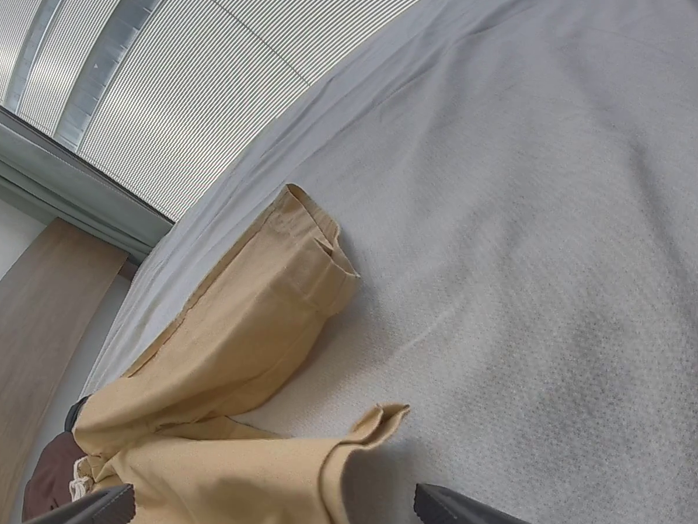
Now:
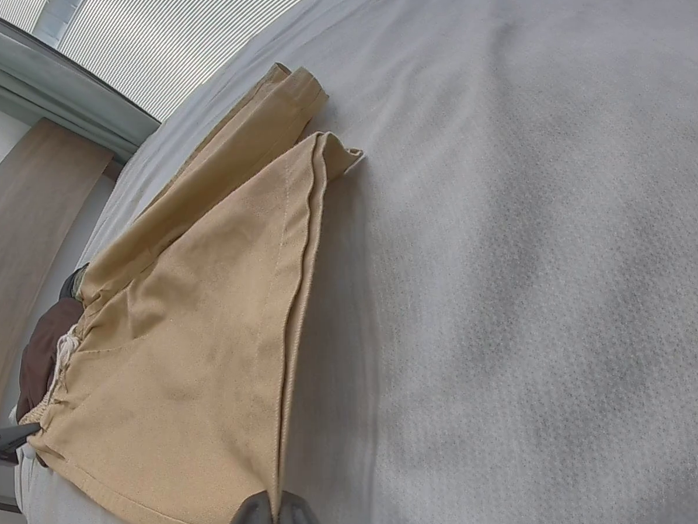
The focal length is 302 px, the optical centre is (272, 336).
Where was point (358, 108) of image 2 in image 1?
[415, 306]
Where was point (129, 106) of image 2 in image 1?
[142, 207]
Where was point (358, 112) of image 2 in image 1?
[416, 314]
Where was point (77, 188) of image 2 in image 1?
[92, 291]
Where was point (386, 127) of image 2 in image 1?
[475, 378]
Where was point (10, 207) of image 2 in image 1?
[22, 311]
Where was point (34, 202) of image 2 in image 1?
[47, 306]
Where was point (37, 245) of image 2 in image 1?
[49, 352]
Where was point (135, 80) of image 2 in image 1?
[146, 182]
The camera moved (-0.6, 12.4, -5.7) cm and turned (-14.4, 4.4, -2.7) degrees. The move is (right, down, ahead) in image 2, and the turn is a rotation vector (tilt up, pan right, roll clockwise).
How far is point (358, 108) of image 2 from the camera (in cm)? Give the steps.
Same point in image 1: (415, 306)
Lens distortion: too large to triangulate
Estimated depth ≈ 18.5 cm
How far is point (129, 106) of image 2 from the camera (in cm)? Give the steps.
Same point in image 1: (142, 207)
Lens distortion: too large to triangulate
Estimated depth ≈ 100.5 cm
